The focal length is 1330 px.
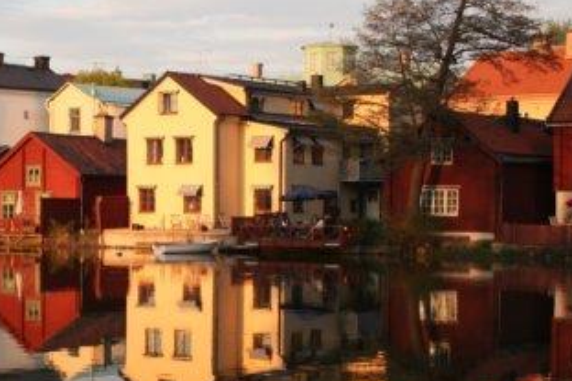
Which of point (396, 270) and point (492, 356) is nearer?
point (492, 356)

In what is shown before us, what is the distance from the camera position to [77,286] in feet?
133

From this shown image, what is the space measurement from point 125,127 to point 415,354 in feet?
149

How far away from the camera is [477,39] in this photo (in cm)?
5477

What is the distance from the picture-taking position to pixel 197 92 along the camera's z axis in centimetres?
6298

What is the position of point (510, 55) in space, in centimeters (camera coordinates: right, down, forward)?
(915, -550, 5566)

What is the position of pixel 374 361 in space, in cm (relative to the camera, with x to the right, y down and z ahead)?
(158, 305, 2379)

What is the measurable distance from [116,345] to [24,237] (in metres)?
39.9

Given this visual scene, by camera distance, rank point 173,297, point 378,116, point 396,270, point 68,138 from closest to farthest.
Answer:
point 173,297 → point 396,270 → point 378,116 → point 68,138

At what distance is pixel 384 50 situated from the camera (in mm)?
54682

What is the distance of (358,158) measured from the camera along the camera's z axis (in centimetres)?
6400

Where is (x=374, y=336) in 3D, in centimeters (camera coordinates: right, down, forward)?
(182, 300, 2750)

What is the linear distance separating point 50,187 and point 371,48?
2017 centimetres

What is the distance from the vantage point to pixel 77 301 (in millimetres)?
35504

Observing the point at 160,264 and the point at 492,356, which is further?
the point at 160,264

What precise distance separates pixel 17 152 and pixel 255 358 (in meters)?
45.9

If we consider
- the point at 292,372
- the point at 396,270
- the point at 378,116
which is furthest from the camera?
the point at 378,116

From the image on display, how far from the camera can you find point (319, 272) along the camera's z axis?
47.4m

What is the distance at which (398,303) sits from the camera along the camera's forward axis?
34835 mm

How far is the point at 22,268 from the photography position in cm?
4972

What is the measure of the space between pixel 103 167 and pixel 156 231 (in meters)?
7.65

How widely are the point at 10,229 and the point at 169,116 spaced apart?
32.7ft
